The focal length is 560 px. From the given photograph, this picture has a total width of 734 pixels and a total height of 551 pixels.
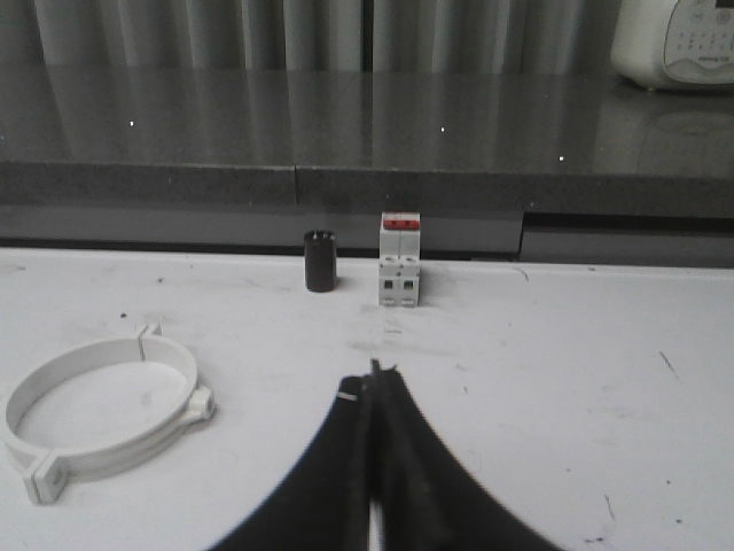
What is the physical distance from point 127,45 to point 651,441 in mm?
1134

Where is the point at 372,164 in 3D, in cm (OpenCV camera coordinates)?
(0.9, -9.6, 55.8)

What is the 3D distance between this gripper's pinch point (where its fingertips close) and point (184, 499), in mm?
249

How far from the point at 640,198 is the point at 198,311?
41.9 cm

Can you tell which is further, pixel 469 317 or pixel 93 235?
pixel 93 235

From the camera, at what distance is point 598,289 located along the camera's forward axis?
0.531 metres

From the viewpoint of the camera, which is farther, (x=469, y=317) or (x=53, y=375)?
(x=469, y=317)

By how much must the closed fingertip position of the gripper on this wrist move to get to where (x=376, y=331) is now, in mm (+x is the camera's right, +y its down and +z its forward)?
(8, 25, 353)

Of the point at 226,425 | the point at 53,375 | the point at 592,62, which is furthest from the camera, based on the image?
the point at 592,62

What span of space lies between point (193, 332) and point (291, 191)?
17.0 cm

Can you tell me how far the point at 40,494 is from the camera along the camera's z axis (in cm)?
31.5

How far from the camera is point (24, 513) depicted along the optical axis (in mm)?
311

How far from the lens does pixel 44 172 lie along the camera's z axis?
56.5 cm

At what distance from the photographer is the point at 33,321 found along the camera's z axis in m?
0.483

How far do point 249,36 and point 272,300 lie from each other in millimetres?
763

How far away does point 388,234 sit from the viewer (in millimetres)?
487

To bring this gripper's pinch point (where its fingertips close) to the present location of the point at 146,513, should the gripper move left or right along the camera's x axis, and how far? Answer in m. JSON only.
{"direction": "left", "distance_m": 0.121}

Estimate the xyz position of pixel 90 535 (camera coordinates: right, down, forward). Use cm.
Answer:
(-14.4, 14.3, 29.9)

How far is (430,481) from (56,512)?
0.315 m

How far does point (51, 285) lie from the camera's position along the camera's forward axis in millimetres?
538

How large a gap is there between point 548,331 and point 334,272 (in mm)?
194

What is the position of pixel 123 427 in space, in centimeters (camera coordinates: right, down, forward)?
(-15.6, 10.8, 37.1)

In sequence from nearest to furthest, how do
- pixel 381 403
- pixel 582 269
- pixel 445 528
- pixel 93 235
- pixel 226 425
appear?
pixel 445 528 → pixel 381 403 → pixel 226 425 → pixel 582 269 → pixel 93 235

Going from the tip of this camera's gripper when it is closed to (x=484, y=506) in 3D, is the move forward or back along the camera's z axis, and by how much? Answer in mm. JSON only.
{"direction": "back", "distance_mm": 48}

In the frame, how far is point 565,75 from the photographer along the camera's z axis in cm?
105.9

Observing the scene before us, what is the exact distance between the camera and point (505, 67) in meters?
1.099

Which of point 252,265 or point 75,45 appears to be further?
point 75,45
